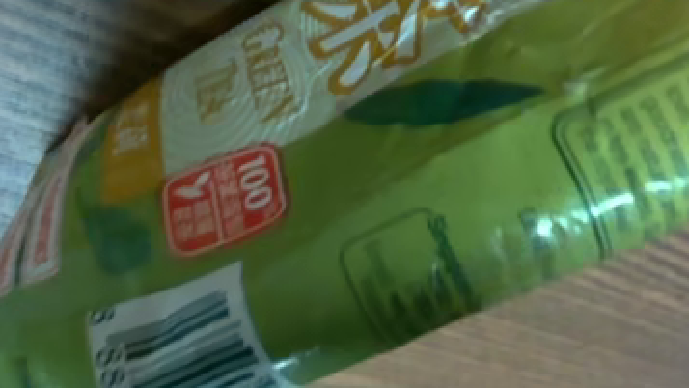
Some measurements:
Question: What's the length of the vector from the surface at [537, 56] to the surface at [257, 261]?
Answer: ~37 mm

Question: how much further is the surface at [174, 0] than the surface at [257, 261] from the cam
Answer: ~34 mm

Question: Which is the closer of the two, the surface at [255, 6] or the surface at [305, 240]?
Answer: the surface at [305, 240]

